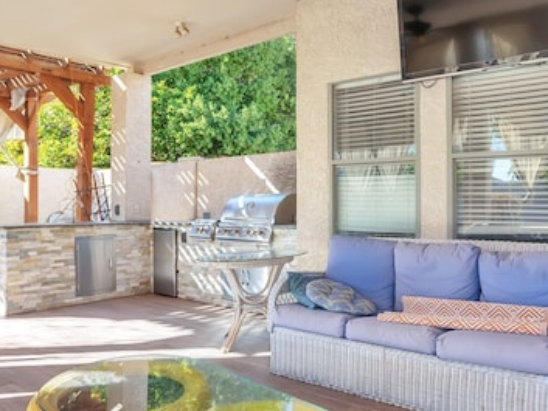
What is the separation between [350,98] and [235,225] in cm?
187

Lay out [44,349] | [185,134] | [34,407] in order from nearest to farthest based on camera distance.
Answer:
1. [34,407]
2. [44,349]
3. [185,134]

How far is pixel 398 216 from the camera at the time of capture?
4.22 meters

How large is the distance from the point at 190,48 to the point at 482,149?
4.01 metres

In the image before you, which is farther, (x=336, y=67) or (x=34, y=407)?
(x=336, y=67)

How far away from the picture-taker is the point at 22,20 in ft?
18.0

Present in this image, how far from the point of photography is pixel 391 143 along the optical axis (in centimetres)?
425

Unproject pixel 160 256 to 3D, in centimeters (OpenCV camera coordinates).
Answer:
(-144, 66, 662)

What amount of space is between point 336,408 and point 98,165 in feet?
40.5

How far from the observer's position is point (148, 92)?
23.5 ft

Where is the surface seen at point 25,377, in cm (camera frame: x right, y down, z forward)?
(-165, 115, 350)

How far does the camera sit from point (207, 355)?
392 cm

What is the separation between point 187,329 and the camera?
15.6 ft

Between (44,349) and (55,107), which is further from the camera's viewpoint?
(55,107)

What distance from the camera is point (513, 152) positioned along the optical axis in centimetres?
355

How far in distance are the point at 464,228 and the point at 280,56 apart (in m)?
10.6

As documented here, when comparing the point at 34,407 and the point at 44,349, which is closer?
the point at 34,407

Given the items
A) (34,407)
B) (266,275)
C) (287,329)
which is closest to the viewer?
(34,407)

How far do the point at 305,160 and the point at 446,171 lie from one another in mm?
1430

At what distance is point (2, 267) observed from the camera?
554 centimetres

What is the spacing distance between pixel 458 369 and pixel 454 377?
0.05 metres

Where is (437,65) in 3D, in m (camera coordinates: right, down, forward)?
(1.26, -1.08, 3.79)

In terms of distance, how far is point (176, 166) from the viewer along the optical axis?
720 centimetres
